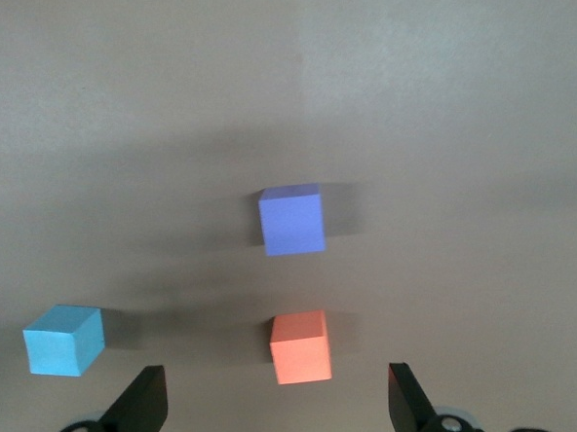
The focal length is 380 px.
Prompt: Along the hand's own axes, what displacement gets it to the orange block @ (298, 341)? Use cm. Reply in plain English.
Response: The fingertips will meet the orange block @ (298, 341) after a gripper-frame move of 0.9 centimetres to the right, 9.3 centimetres down and 25.5 centimetres forward.

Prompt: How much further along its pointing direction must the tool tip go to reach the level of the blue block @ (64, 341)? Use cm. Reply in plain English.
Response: The approach-axis offset between the TCP and the blue block @ (64, 341) is 26.5 centimetres.

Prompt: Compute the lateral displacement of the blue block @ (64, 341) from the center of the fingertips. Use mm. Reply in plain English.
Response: Lining my fingers up with the blue block @ (64, 341) takes a sideways move of 264 millimetres to the left.

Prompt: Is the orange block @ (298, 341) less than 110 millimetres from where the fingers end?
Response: No.

